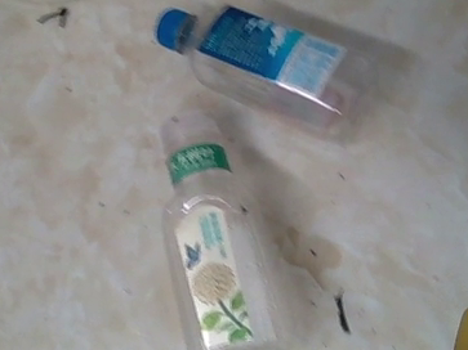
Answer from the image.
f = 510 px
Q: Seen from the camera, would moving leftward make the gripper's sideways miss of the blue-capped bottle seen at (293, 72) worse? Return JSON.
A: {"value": "yes"}
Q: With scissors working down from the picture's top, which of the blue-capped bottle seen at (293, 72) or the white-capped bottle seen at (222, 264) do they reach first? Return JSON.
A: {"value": "the blue-capped bottle"}
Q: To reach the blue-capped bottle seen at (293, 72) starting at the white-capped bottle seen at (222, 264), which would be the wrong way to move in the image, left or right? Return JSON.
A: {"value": "left"}
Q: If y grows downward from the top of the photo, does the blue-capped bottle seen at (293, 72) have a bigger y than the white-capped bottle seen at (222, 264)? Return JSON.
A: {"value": "no"}
